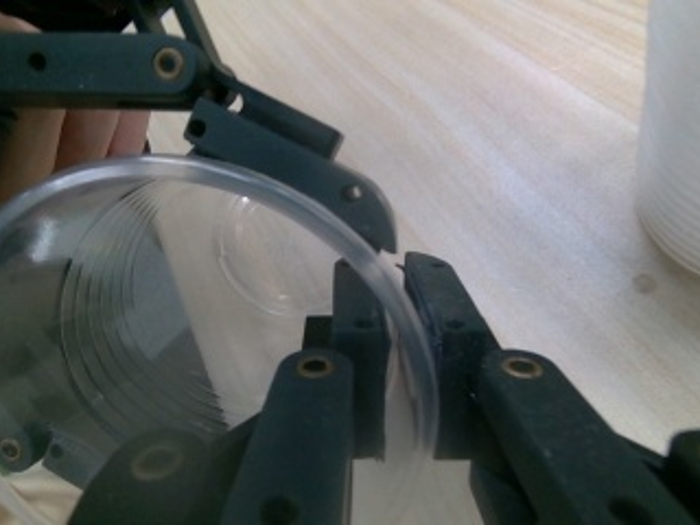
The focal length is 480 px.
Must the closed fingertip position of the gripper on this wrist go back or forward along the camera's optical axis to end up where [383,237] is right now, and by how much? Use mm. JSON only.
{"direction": "back", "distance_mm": 40}

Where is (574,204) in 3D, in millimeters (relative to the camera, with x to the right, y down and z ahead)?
(77, -20, 164)

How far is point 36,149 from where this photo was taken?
0.106 metres

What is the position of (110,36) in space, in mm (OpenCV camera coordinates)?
(-39, -37, 76)

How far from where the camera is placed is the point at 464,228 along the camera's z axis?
0.590 feet

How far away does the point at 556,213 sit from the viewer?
0.165 meters

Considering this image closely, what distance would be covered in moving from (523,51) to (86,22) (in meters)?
0.169

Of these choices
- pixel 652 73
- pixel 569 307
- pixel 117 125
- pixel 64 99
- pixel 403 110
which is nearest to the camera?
pixel 64 99

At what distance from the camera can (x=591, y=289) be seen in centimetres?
15.1

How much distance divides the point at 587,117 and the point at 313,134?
0.436ft

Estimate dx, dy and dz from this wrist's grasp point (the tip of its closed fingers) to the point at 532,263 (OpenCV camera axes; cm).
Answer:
(5.4, -0.6, 5.0)

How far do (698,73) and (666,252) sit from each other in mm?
74

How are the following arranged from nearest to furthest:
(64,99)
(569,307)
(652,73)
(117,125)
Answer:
1. (64,99)
2. (652,73)
3. (117,125)
4. (569,307)

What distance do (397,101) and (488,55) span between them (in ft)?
0.144

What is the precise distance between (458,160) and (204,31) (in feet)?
0.413

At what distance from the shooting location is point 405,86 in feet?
0.726

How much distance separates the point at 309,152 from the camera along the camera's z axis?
0.251 ft

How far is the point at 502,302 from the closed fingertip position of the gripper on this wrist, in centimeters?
6.7

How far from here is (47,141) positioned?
0.108 meters

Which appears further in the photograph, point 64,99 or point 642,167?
point 642,167

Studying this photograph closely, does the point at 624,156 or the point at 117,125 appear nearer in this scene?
the point at 117,125

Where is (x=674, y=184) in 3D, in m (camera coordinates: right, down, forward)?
(0.081, -0.019, 0.118)

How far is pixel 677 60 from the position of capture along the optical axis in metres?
0.090

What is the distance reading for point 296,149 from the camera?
74mm

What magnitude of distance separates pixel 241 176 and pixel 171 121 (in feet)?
0.891

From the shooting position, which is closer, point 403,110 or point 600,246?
point 600,246

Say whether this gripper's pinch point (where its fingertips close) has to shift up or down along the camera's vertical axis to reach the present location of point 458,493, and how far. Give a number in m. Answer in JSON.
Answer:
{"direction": "down", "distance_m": 0.064}
